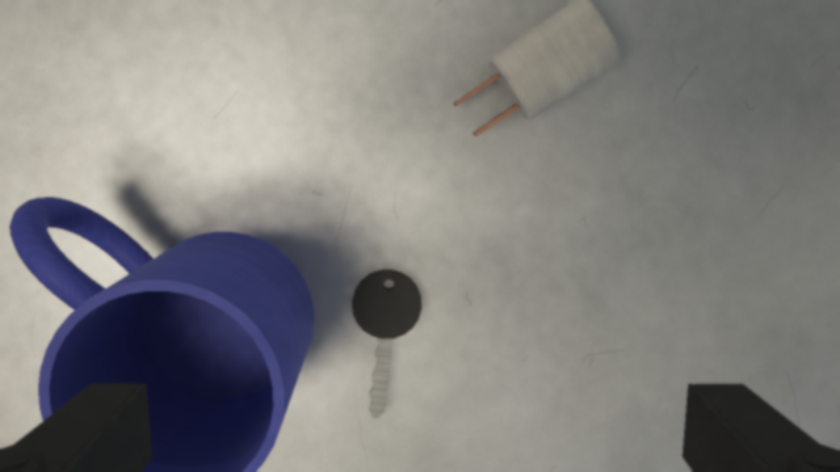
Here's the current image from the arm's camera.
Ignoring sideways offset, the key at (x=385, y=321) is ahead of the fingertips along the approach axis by 14.7 cm.
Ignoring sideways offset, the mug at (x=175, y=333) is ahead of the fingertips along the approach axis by 14.3 cm.
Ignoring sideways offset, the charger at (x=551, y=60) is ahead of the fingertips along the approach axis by 13.4 cm.
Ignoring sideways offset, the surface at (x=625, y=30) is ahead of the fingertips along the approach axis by 15.7 cm.
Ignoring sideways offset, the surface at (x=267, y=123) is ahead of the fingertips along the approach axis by 15.2 cm.
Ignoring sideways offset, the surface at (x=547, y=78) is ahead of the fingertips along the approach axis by 13.4 cm.
